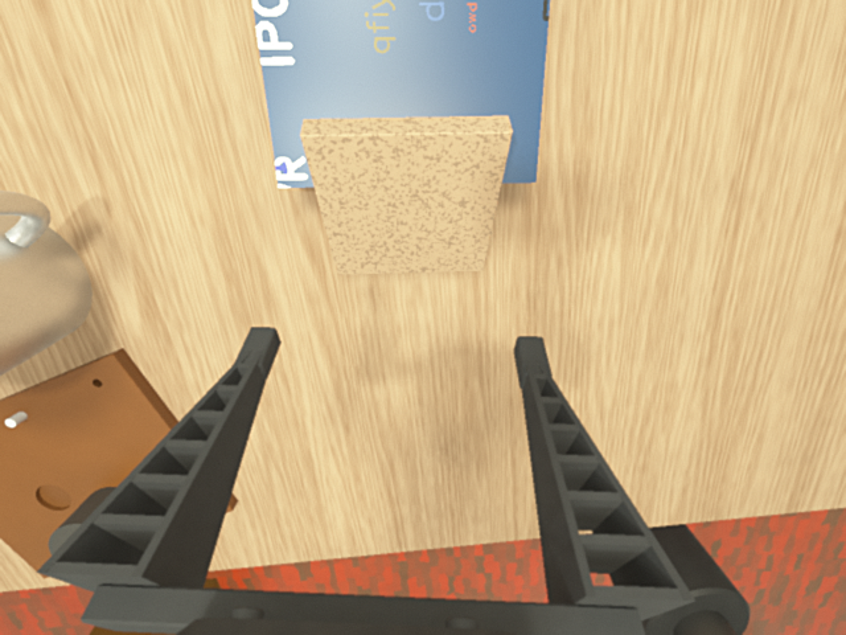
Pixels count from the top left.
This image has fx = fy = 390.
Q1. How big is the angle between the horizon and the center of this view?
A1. about 70 degrees

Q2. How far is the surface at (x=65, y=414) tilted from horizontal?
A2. about 0 degrees

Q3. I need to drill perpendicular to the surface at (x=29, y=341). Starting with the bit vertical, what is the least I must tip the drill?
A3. about 85 degrees

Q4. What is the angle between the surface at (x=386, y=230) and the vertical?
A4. about 53 degrees

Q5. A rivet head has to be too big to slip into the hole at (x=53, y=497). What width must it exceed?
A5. about 0.9 inches

